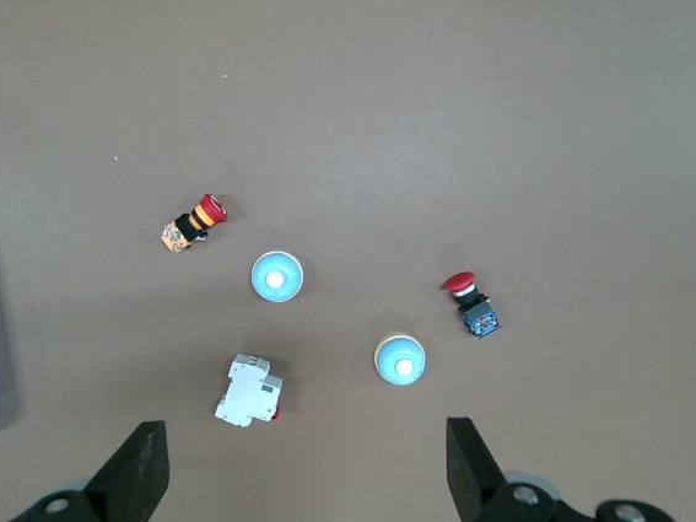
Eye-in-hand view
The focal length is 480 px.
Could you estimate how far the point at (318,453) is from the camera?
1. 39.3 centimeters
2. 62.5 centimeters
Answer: 2
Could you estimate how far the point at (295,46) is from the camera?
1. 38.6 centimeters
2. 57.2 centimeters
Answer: 2
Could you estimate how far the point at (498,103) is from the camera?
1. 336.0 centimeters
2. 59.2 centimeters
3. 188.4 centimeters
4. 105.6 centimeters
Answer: 2
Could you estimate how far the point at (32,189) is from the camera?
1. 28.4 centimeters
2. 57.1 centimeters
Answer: 2
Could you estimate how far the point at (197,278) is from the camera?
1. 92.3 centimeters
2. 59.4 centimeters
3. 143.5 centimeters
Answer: 2
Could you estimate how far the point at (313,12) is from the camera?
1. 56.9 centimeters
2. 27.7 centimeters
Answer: 1
